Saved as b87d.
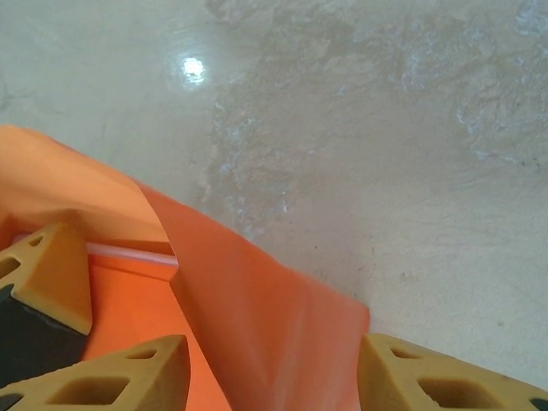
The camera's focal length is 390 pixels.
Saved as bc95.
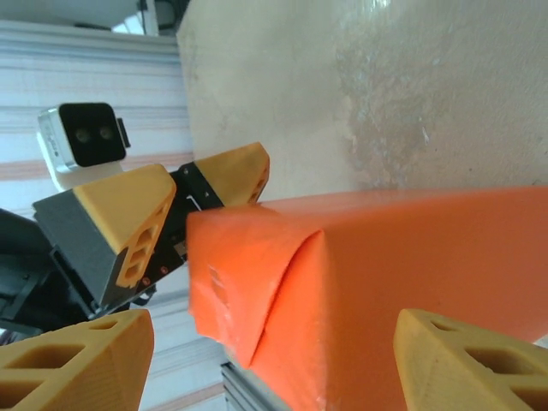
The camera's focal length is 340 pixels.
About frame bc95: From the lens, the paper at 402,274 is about 11.5cm away.
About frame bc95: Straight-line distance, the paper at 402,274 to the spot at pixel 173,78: 75.7cm.
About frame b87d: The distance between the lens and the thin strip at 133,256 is 14.6cm.
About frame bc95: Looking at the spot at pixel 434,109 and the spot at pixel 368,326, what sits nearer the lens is the spot at pixel 368,326.
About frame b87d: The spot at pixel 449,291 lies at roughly 24.2cm from the camera.
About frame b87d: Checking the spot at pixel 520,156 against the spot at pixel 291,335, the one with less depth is the spot at pixel 291,335.
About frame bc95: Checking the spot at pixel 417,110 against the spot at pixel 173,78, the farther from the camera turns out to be the spot at pixel 173,78.
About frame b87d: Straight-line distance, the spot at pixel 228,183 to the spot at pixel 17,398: 25.9cm.
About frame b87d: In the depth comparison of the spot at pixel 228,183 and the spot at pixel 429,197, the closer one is the spot at pixel 429,197.
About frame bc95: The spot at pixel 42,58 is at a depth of 63.8cm.
